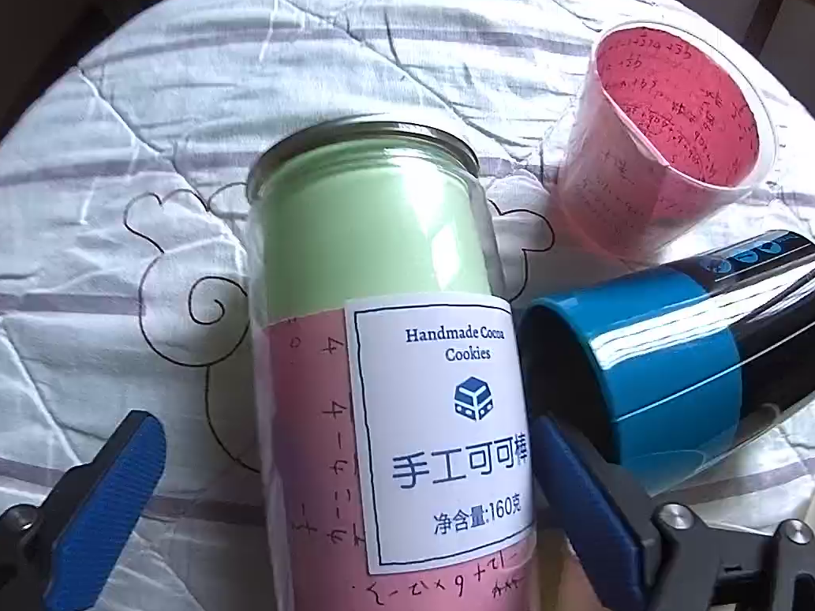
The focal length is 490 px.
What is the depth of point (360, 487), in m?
0.09
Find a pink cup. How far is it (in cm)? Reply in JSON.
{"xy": [672, 136], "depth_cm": 14.8}
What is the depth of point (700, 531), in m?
0.06
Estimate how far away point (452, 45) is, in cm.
19.1
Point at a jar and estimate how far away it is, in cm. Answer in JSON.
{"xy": [396, 485], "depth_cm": 8.4}
